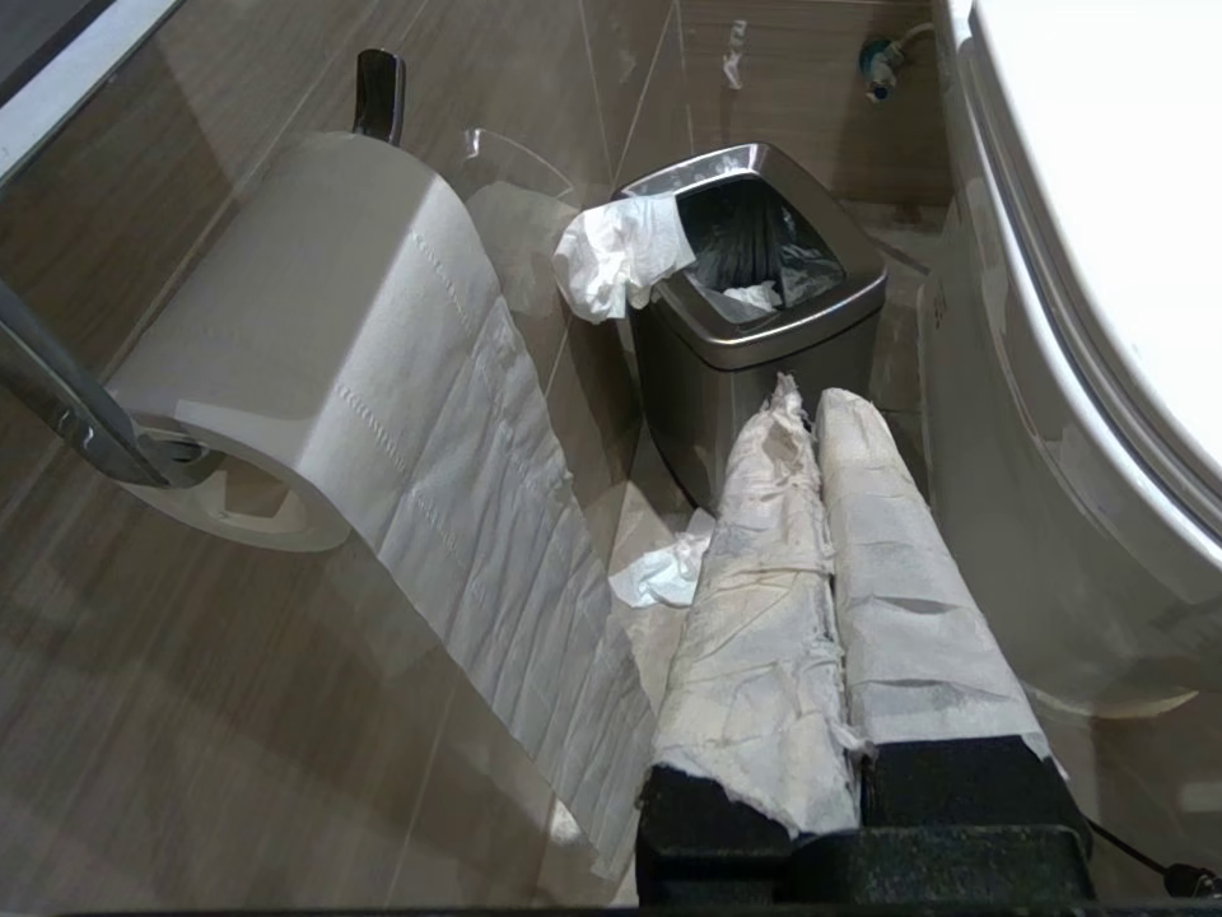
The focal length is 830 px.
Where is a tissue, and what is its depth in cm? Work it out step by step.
Pixel: (625, 246)
Edges: (556, 280), (685, 236)
Apparent size = sqrt((685 - 556)^2 + (280 - 236)^2) = 136 px
Real size: about 10.8 cm
Distance = focal length * real size / apparent size = 830 * 10.8 / 136 = 65.9 cm
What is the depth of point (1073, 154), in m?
0.485
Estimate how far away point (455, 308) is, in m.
0.253
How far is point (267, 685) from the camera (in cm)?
33.5
